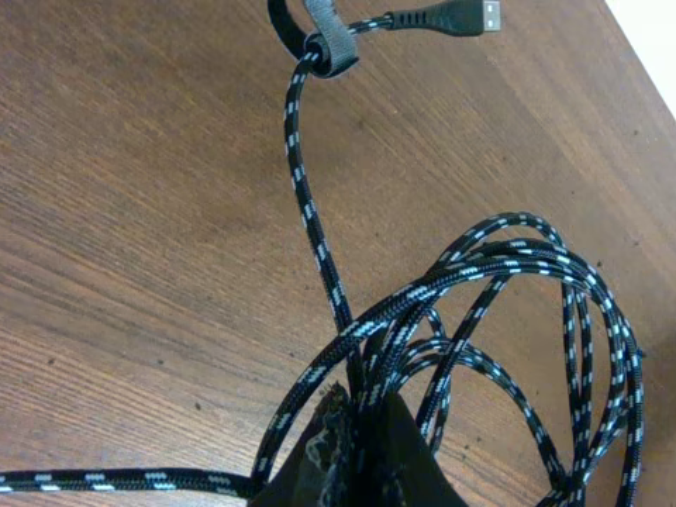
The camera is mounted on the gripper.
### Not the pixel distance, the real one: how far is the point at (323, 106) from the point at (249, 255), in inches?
3.6in

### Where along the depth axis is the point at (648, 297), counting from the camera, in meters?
0.423m

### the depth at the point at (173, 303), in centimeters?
21.9cm

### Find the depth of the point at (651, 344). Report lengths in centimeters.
42.6cm

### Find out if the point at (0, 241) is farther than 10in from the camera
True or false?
false

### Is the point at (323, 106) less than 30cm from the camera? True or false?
true

